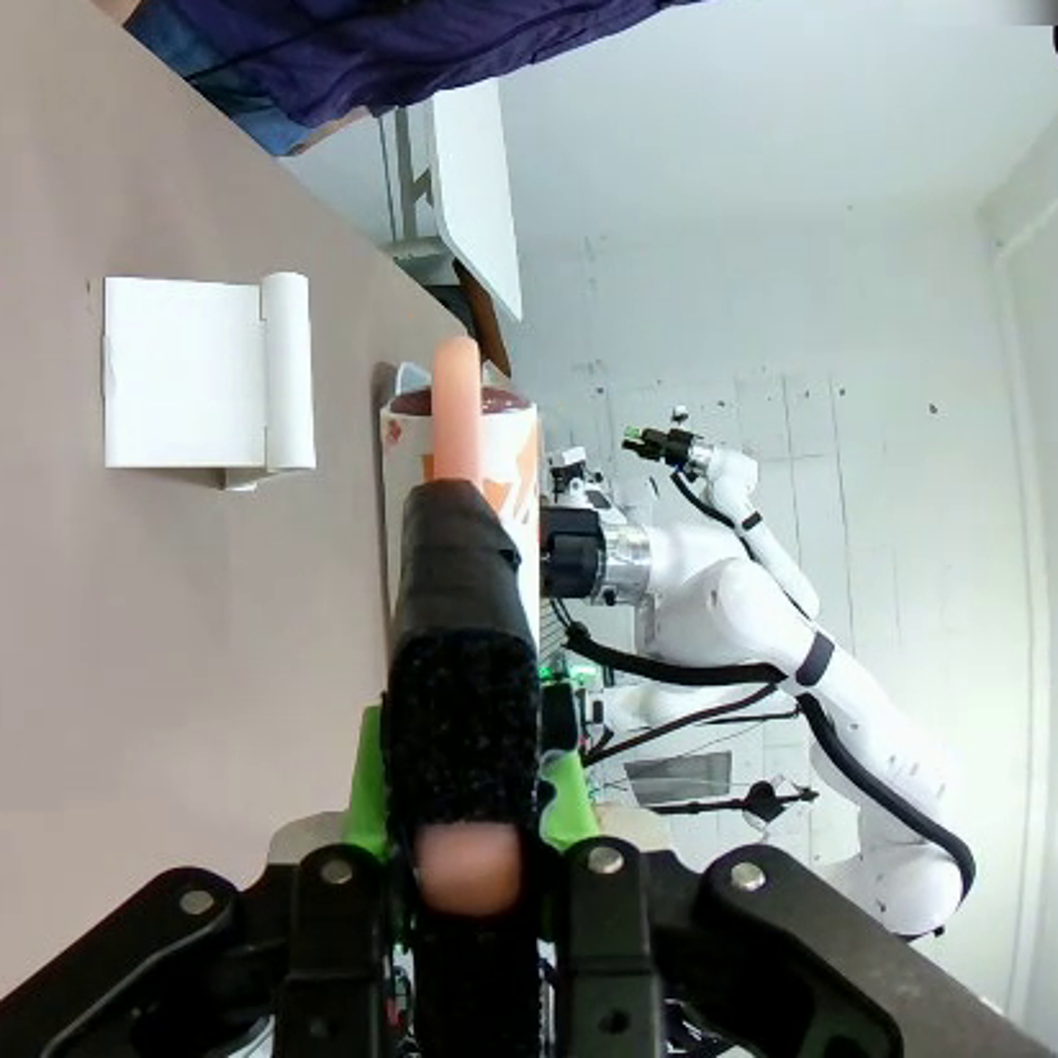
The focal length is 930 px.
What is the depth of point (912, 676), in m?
3.321
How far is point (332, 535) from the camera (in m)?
0.752
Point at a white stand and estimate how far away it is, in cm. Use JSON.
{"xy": [206, 363], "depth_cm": 49.1}
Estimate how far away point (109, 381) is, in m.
0.468
